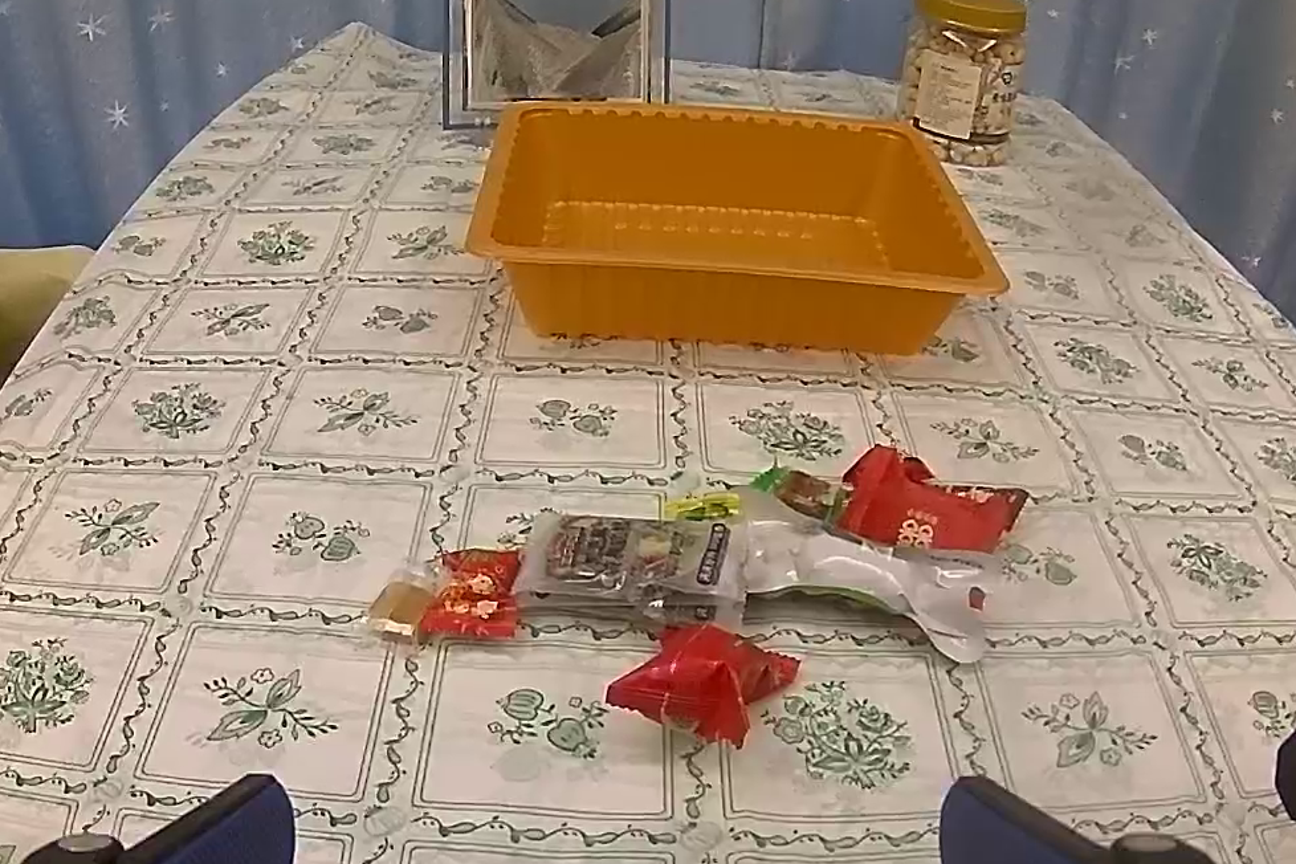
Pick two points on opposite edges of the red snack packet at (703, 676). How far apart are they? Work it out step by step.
Real span ≈ 3.5 cm
Edge pixels: (685, 726), (722, 628)
Apparent span = √((722 − 685)² + (726 − 628)²) = 105 px
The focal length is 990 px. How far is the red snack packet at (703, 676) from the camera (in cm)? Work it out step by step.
Depth = focal length × real span / apparent span = 990 × 3.5 / 105 = 33.0 cm
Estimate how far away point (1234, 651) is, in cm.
36.9
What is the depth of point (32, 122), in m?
0.995
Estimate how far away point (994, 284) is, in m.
0.463
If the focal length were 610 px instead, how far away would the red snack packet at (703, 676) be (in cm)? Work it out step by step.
Depth = focal length × real span / apparent span = 610 × 3.5 / 105 = 20.3 cm
